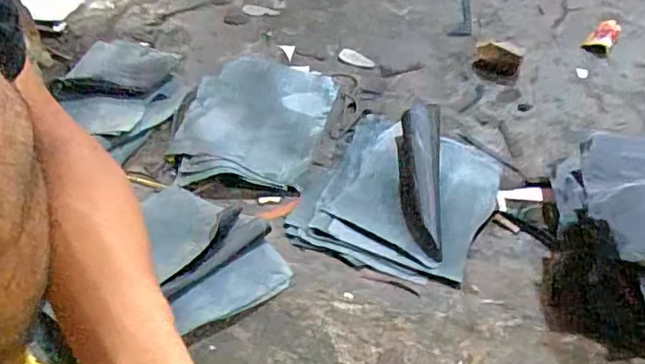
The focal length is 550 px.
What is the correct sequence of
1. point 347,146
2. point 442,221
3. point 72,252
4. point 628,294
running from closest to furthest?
point 72,252 → point 628,294 → point 442,221 → point 347,146

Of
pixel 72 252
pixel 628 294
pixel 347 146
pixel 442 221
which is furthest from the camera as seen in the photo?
pixel 347 146

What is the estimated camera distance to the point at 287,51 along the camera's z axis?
3.393 feet

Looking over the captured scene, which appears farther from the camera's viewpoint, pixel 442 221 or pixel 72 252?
pixel 442 221

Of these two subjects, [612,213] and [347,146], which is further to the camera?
[347,146]

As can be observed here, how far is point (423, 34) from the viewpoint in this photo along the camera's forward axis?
1091 mm

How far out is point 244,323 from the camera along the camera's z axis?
623mm

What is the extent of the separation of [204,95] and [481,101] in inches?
18.67

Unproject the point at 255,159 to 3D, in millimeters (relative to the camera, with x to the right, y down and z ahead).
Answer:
(-102, -33, 837)

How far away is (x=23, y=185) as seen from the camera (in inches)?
8.47

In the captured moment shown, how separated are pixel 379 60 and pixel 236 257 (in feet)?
1.723

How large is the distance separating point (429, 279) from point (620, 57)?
644 millimetres

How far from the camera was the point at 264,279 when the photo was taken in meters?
0.662

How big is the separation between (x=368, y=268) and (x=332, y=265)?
0.045 m

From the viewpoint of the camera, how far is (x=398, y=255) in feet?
2.348

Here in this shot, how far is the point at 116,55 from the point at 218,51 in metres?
0.181

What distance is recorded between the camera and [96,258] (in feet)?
1.078

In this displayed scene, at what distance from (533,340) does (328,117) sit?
18.88 inches

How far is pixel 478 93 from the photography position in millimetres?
970

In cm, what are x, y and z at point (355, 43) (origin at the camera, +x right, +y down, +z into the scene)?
(6.6, -27.5, 109.8)

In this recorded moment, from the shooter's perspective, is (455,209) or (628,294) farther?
(455,209)

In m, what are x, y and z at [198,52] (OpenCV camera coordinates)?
(-0.232, -0.242, 1.038)

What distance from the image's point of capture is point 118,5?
113.6cm
